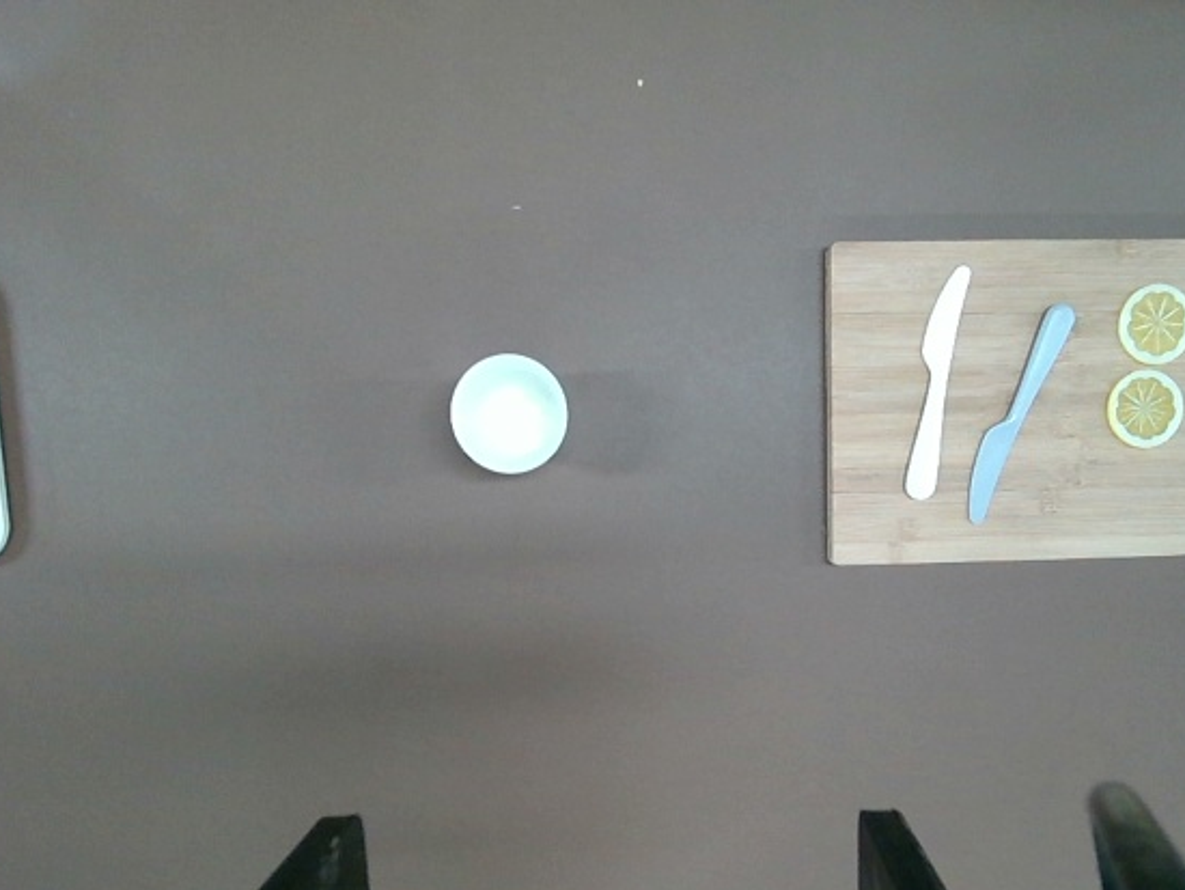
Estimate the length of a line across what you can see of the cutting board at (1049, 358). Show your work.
Actual size ≈ 24.2 cm
Endpoints: (1048, 241), (1052, 560)
Size in the image = sqrt((1052 - 1048)^2 + (560 - 241)^2) = 319 px
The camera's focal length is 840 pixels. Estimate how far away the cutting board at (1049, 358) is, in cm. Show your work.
Distance = focal length * actual size / size in the image = 840 * 24.2 / 319 = 63.7 cm
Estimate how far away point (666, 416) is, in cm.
62.7
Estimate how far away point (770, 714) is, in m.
0.657
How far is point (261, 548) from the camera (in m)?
0.627
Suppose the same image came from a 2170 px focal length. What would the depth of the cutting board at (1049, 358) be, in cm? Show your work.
Distance = focal length * actual size / size in the image = 2170 * 24.2 / 319 = 164.6 cm
